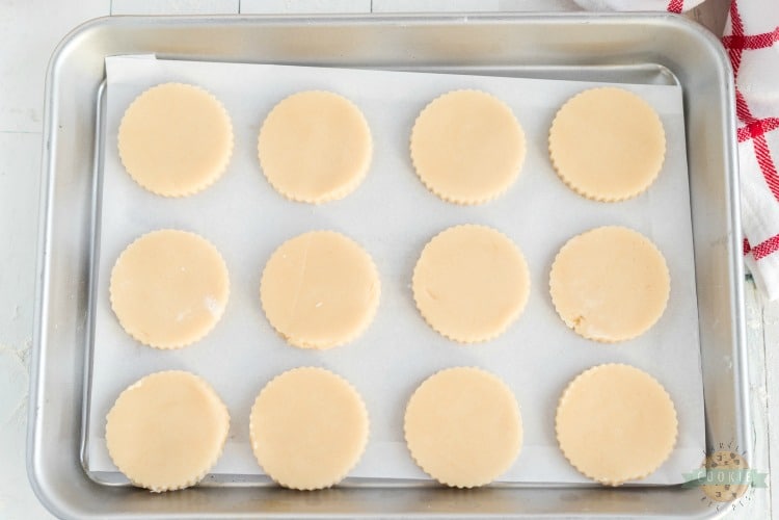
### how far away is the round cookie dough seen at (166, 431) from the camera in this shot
Somewhere near 0.540 metres.

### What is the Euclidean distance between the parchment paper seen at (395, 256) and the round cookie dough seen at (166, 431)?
About 0.139 metres.

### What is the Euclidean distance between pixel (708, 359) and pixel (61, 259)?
roughly 0.318 metres

